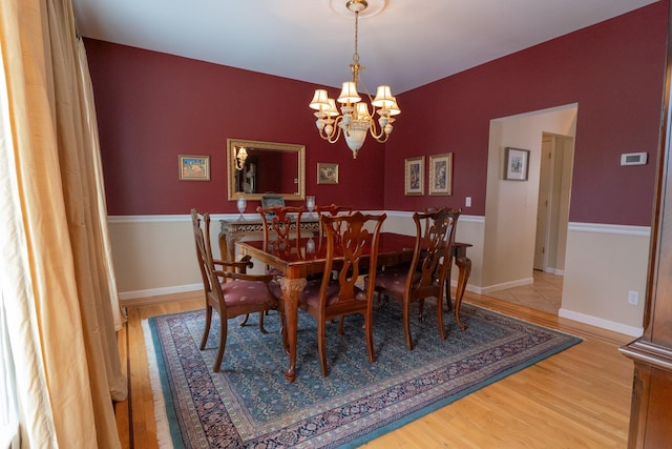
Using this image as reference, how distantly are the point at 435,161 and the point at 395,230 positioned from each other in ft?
4.12

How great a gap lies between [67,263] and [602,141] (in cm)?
389

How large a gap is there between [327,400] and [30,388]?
4.44ft

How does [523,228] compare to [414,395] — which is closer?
[414,395]

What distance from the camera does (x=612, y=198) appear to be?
2.98m

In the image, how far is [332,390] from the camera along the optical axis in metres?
2.00

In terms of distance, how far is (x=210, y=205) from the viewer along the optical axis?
407 cm

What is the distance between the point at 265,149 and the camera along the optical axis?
435 centimetres

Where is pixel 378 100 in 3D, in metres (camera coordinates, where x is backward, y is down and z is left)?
(-2.66, -0.98, -0.34)

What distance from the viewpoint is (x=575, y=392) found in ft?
6.63

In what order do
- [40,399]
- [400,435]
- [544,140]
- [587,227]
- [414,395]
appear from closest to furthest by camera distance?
[40,399] → [400,435] → [414,395] → [587,227] → [544,140]

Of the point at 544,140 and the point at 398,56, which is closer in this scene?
the point at 398,56

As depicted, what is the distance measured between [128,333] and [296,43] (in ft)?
10.2

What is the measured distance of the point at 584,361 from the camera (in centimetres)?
241

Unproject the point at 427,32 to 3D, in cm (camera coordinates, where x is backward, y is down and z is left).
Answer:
(-315, -180, -86)

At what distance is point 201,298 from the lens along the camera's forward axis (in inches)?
149

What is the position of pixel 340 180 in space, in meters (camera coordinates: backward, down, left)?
(-5.03, -0.66, -0.07)

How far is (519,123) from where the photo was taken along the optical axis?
167 inches

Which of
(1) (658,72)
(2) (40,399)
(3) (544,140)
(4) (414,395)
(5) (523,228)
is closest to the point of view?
(2) (40,399)

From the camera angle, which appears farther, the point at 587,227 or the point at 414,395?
the point at 587,227

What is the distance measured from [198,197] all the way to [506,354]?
3.50 meters

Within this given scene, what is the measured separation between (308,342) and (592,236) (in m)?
2.77

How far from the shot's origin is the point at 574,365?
7.71ft
